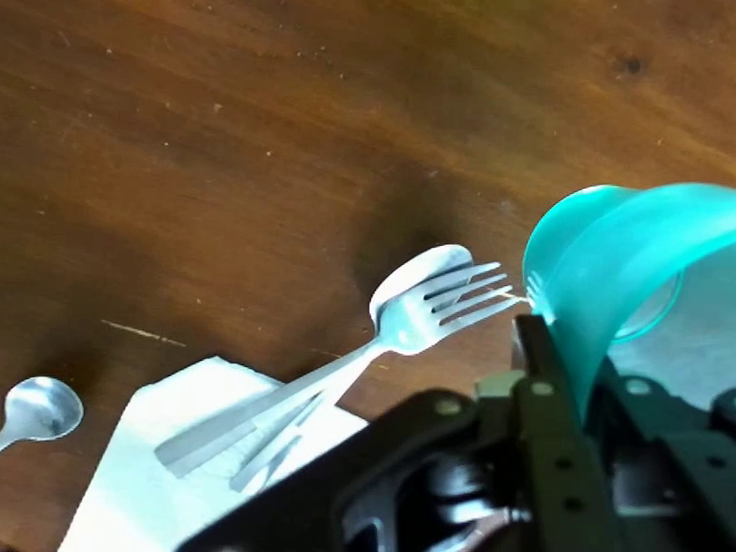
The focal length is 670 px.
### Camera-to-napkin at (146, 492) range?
32.4 centimeters.

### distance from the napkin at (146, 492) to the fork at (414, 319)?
15.2 centimeters.

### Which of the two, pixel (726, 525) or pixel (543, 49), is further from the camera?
Pixel (543, 49).

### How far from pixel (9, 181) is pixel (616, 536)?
28.2 centimeters.

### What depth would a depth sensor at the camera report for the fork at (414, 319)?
30.0 centimeters.

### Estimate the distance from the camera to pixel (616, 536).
7.8 centimeters.

